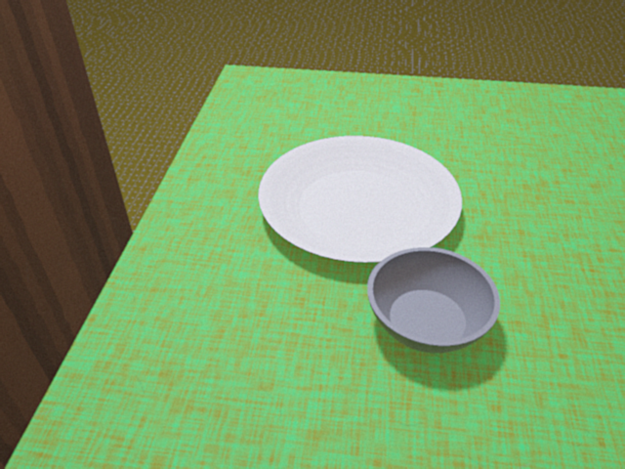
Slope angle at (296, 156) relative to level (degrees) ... 27 deg
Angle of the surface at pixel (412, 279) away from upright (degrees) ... 35 deg
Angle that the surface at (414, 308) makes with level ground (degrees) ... 0 deg
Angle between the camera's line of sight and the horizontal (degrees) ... 42 deg
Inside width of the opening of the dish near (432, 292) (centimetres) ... 11 centimetres
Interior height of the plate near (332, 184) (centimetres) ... 2 centimetres
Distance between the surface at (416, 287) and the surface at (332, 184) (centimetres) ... 19 centimetres
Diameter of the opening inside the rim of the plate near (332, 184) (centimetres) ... 23 centimetres
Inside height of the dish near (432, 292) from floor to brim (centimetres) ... 4 centimetres
